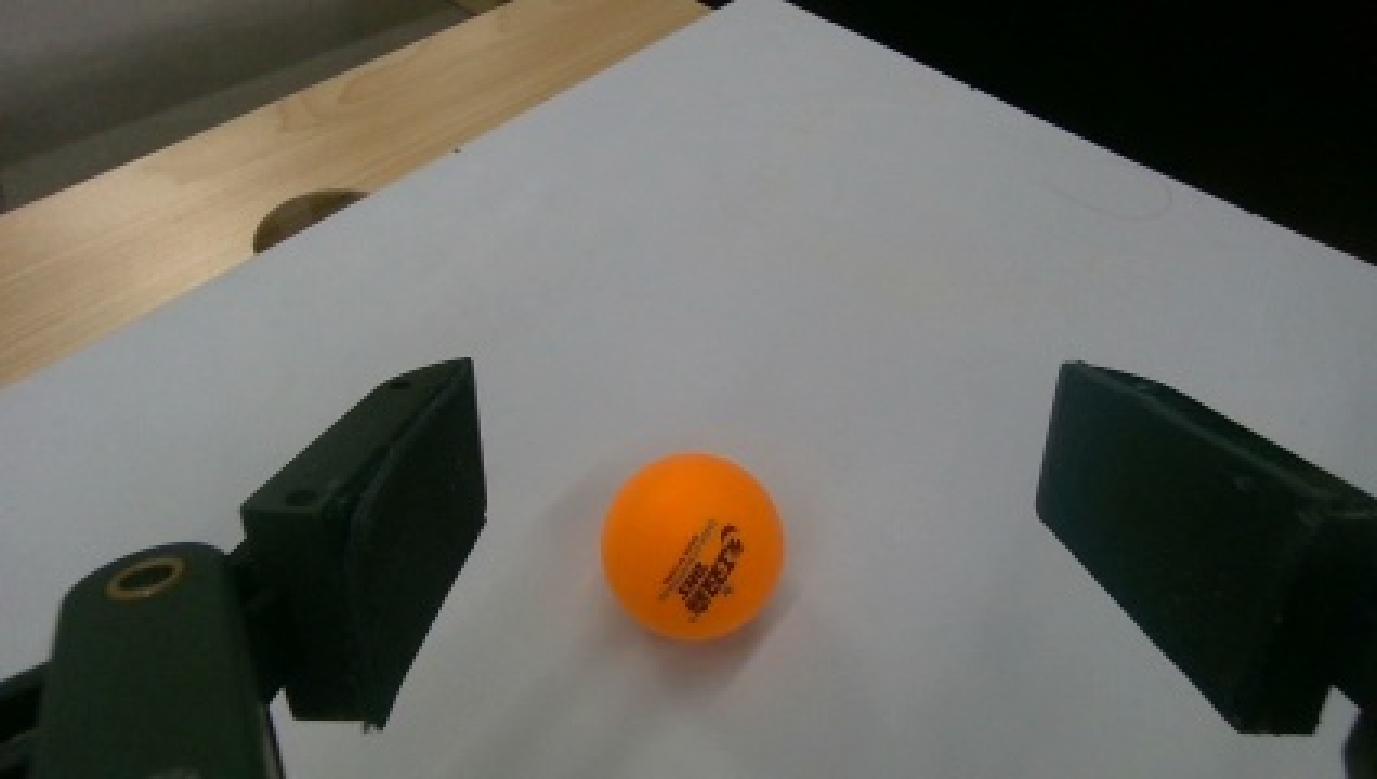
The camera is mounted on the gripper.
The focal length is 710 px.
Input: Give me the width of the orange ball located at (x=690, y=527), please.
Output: My estimate is 3.7cm.
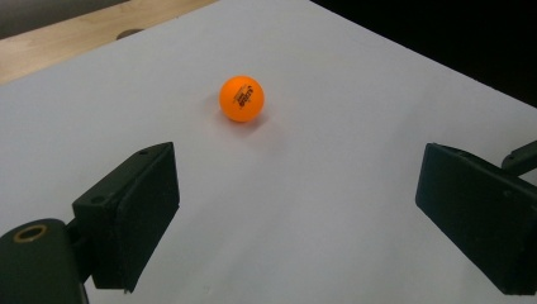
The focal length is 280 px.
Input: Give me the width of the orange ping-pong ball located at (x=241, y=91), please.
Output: My estimate is 3.8cm.
